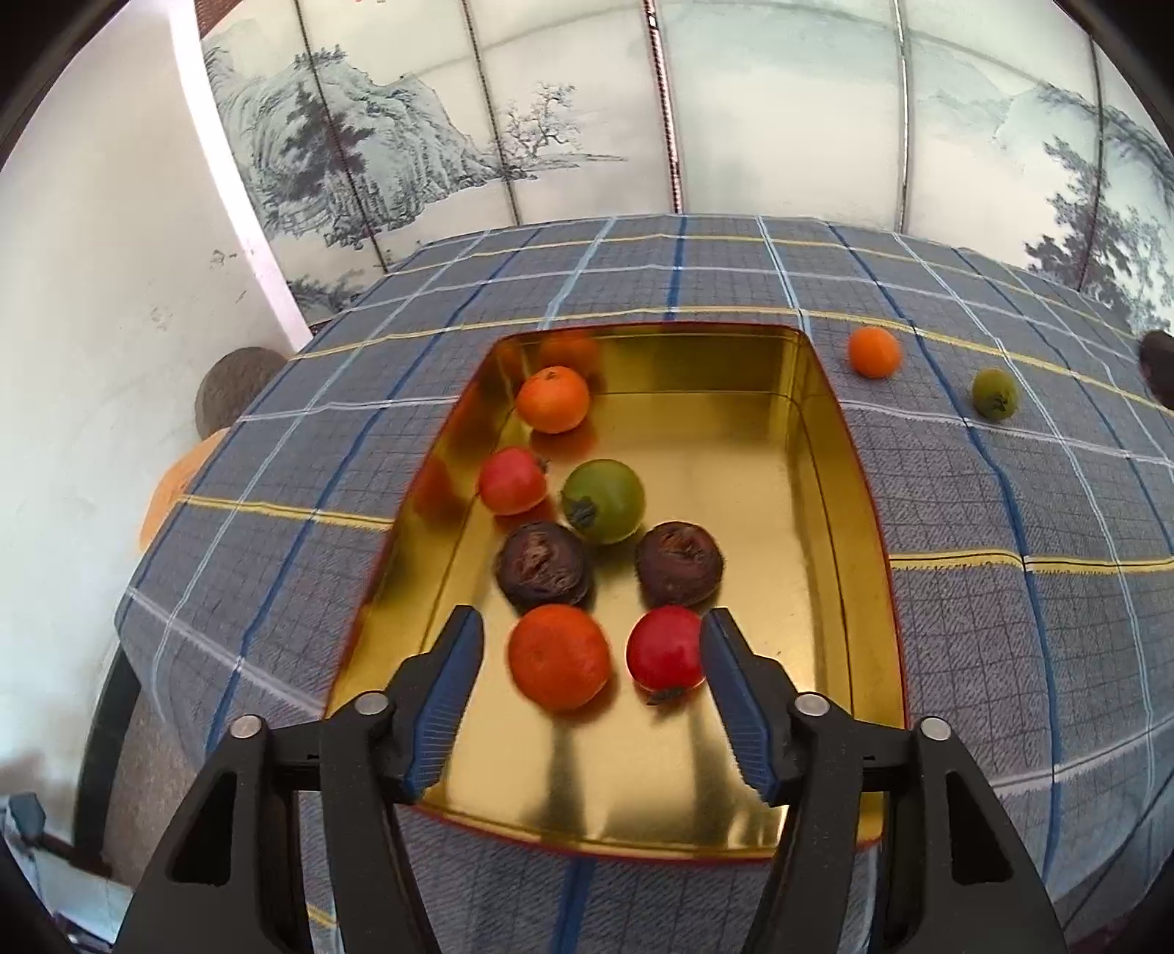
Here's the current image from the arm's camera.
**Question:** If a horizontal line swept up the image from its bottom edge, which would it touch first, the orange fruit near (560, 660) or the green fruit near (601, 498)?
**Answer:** the orange fruit

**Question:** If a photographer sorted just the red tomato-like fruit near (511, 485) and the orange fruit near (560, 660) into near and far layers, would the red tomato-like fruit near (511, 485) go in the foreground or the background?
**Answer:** the background

